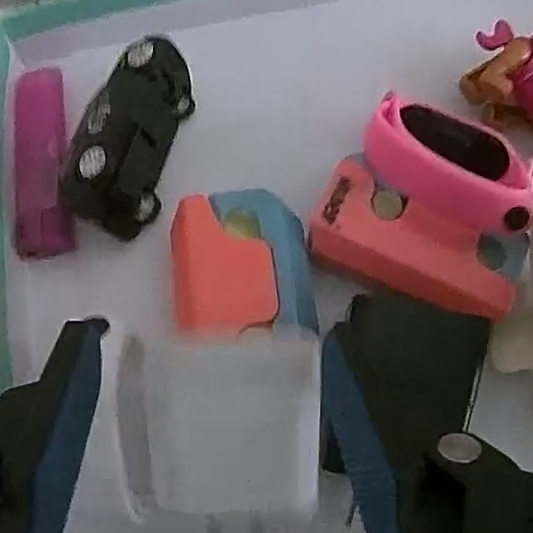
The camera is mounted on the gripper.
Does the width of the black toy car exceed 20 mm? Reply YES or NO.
YES.

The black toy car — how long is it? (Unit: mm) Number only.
70

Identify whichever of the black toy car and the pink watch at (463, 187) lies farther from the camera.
black toy car

